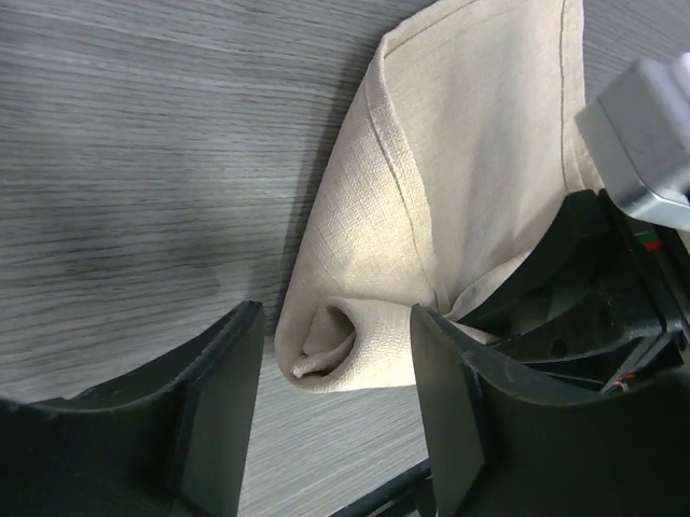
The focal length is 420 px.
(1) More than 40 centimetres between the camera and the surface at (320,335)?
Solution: Nope
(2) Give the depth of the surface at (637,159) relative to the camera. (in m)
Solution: 0.108 metres
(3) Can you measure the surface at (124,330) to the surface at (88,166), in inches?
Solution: 2.1 inches
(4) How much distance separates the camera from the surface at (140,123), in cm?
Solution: 12.9 centimetres
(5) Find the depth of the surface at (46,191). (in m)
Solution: 0.118 metres
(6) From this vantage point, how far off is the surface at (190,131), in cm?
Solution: 13.8 centimetres
